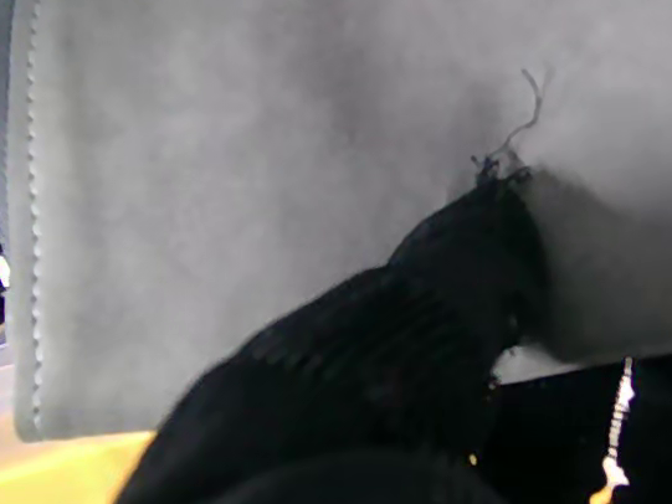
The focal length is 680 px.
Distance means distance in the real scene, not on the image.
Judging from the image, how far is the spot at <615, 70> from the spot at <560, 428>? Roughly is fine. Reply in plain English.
That's roughly 7 centimetres.
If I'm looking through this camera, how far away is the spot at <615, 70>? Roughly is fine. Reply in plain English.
12 centimetres from the camera.
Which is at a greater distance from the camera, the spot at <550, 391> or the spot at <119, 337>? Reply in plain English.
The spot at <119, 337> is the more distant one.
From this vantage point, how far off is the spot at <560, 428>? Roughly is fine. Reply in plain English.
Around 12 centimetres.
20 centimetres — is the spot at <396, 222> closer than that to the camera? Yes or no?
yes
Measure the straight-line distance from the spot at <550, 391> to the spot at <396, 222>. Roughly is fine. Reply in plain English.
Just about 4 centimetres.
